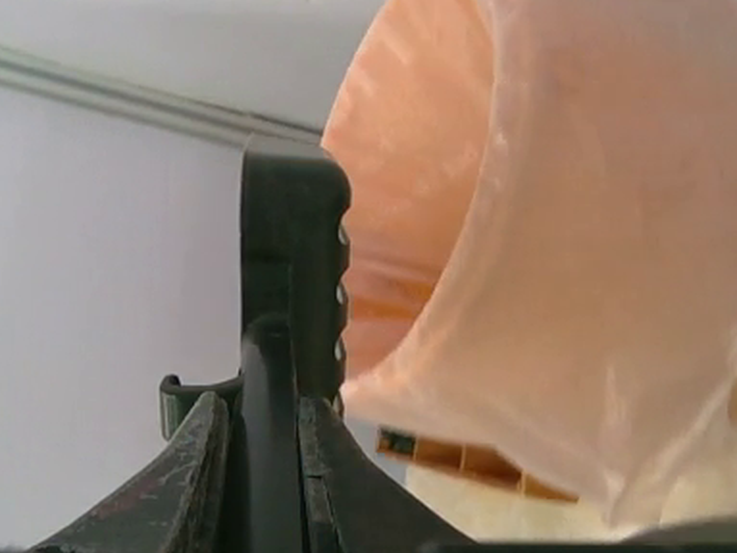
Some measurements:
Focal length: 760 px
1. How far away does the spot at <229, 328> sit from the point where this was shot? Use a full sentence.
Judging by eye, the spot at <229, 328> is 82.6 cm from the camera.
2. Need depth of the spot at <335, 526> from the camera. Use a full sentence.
The photo places the spot at <335, 526> at a depth of 8.2 cm.
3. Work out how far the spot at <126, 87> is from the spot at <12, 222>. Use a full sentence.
As the crow flies, the spot at <126, 87> to the spot at <12, 222> is 18.7 cm.
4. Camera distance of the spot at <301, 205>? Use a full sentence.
The distance between the lens and the spot at <301, 205> is 18.3 cm.
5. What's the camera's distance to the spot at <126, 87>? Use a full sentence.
The spot at <126, 87> is at a depth of 79.1 cm.
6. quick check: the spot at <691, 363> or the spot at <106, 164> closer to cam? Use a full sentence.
Checking the spot at <691, 363> against the spot at <106, 164>, the one with less depth is the spot at <691, 363>.
